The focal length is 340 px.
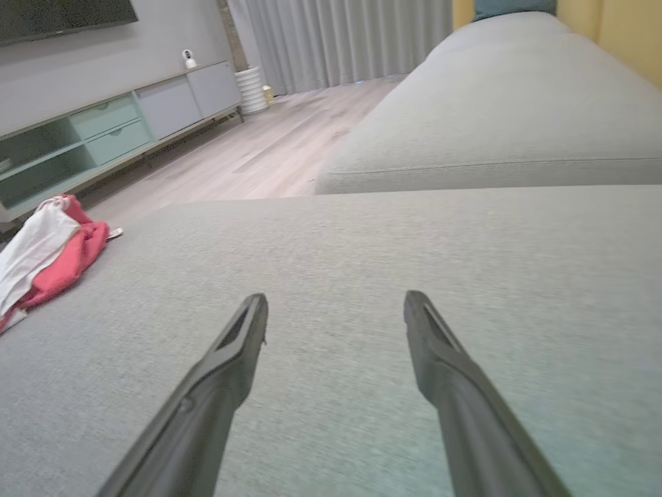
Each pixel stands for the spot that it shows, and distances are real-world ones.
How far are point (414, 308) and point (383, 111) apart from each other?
2.278 feet

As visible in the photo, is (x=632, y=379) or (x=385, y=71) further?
(x=385, y=71)

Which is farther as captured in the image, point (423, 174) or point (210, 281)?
point (423, 174)

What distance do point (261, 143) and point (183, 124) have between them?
2.161 ft

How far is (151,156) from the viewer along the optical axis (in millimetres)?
2699

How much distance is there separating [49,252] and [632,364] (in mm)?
484

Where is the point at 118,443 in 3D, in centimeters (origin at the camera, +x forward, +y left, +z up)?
(16.7, 11.1, -10.2)

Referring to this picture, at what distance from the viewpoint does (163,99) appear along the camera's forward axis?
7.668 feet

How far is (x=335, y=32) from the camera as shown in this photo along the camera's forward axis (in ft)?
11.07

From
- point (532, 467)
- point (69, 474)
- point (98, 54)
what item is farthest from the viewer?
point (98, 54)

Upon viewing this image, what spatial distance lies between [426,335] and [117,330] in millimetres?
250

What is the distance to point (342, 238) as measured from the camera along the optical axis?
0.929 ft

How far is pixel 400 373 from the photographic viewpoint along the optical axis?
6.24 inches

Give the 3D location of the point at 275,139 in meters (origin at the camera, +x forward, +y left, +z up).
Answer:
(2.307, 0.367, 0.718)

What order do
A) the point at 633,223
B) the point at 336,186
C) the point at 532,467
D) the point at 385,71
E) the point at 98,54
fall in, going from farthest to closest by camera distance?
the point at 385,71 > the point at 98,54 > the point at 336,186 > the point at 633,223 > the point at 532,467

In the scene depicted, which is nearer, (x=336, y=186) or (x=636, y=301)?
(x=636, y=301)

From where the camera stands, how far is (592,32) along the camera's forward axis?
1.20 m

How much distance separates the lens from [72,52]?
2128 mm

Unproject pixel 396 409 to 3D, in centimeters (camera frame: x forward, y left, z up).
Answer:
(14.4, -2.9, -7.1)

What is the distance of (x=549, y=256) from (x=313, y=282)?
0.15 metres

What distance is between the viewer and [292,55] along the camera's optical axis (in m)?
3.62

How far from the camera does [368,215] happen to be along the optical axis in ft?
1.04

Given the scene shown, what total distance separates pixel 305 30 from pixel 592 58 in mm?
3321
